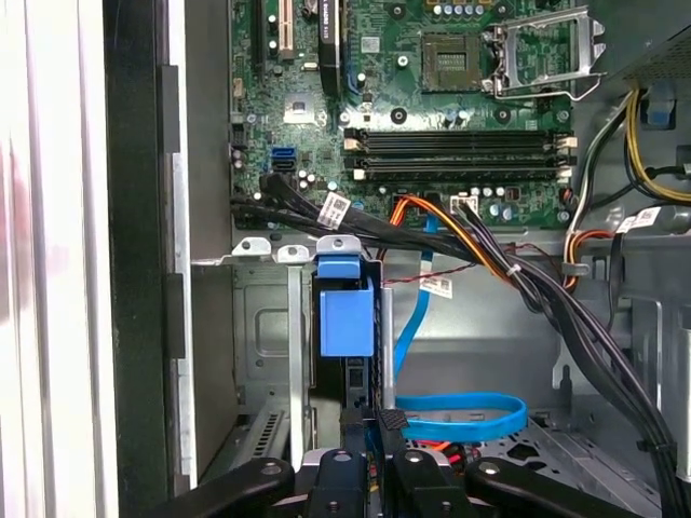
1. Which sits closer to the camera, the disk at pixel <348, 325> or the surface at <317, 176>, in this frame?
The disk at pixel <348, 325> is closer to the camera.
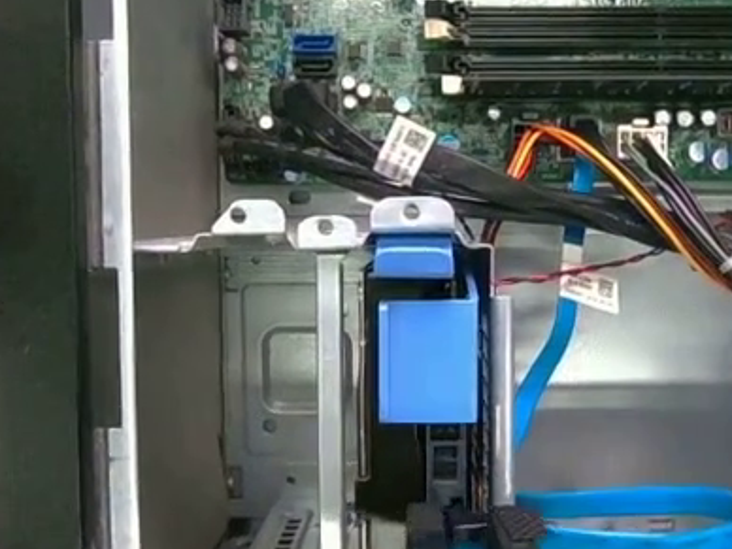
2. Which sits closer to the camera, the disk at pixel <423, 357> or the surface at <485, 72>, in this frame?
The disk at pixel <423, 357> is closer to the camera.
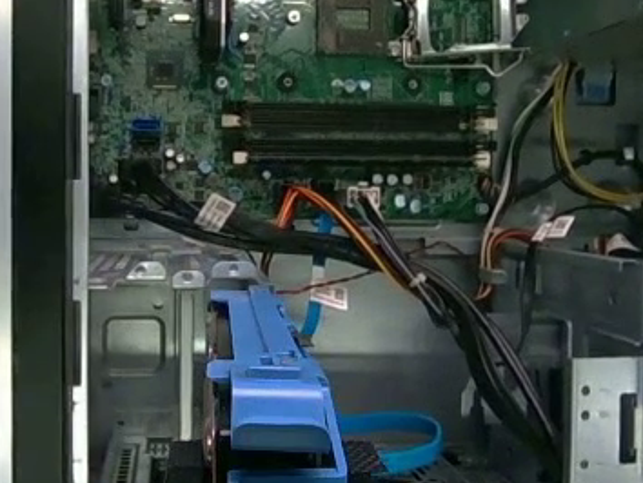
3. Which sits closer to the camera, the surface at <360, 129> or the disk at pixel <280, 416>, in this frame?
The disk at pixel <280, 416> is closer to the camera.
